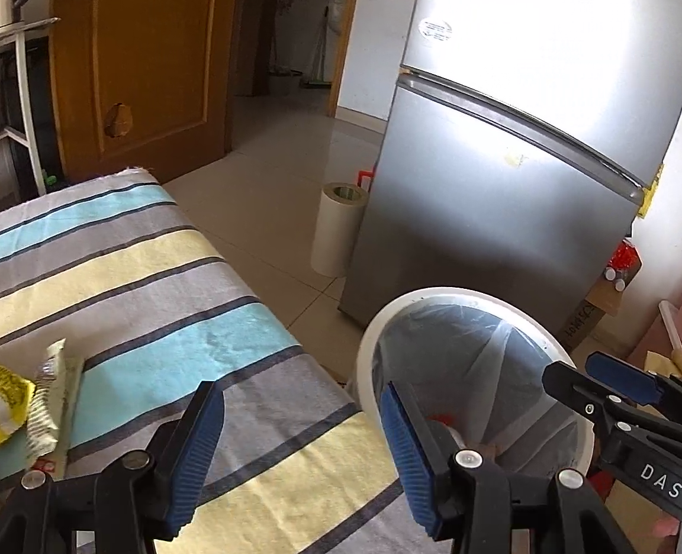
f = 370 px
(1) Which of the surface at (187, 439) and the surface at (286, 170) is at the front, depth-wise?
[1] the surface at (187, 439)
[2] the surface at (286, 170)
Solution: 1
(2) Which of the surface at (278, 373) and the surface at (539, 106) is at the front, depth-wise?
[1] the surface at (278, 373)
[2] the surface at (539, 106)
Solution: 1
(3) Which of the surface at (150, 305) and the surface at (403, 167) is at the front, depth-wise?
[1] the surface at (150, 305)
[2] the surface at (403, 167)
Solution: 1
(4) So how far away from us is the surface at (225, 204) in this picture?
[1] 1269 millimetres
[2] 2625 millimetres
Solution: 1
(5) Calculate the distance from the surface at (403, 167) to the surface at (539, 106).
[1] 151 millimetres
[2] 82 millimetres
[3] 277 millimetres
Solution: 3
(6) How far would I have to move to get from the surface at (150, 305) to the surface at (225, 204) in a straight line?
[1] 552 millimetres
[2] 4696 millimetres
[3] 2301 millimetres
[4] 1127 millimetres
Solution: 4
